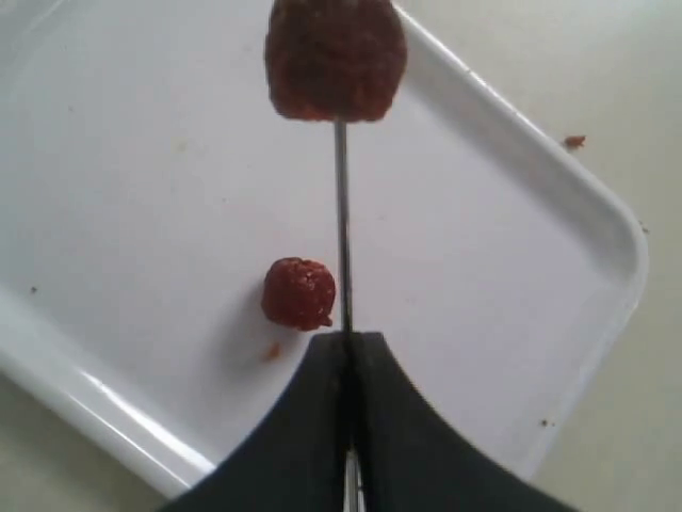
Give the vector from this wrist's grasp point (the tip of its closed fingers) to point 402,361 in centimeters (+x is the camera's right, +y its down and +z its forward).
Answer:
(2.3, 1.9, 8.7)

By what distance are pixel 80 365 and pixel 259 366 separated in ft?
0.199

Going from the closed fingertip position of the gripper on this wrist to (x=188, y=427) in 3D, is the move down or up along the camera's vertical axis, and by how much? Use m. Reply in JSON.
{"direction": "down", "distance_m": 0.037}

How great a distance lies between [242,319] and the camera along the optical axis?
19.6cm

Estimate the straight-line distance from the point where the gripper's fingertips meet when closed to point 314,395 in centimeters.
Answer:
3.2

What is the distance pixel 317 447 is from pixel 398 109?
0.561 ft

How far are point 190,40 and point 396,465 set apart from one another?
0.186m

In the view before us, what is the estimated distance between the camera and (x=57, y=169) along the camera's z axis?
19.0 cm

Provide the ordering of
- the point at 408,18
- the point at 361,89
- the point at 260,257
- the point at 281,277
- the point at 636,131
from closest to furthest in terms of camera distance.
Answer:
1. the point at 361,89
2. the point at 281,277
3. the point at 260,257
4. the point at 408,18
5. the point at 636,131

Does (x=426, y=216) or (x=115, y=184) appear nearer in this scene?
(x=115, y=184)

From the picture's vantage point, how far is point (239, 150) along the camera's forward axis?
8.05 inches

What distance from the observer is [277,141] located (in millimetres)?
208

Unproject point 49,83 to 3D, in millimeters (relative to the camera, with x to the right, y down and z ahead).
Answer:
(-106, -54, 194)

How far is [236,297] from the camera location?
0.645 feet

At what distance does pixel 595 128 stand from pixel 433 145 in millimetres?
80

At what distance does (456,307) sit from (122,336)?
0.419ft

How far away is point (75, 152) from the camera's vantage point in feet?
0.630

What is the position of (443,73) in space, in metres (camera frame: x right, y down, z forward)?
(0.045, -0.068, 0.225)

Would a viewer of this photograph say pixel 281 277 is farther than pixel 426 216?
No

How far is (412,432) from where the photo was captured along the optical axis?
7.6 centimetres

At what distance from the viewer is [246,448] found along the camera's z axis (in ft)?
0.242

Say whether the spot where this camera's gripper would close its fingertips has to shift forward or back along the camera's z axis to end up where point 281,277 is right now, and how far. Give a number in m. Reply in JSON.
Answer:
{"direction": "forward", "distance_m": 0.060}

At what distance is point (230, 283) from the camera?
0.197 m

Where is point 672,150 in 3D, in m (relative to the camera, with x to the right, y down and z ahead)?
(0.156, -0.038, 0.248)

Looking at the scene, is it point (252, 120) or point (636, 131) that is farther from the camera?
point (636, 131)

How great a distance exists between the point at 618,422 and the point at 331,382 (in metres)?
0.184

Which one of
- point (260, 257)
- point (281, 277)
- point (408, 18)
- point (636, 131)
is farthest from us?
point (636, 131)
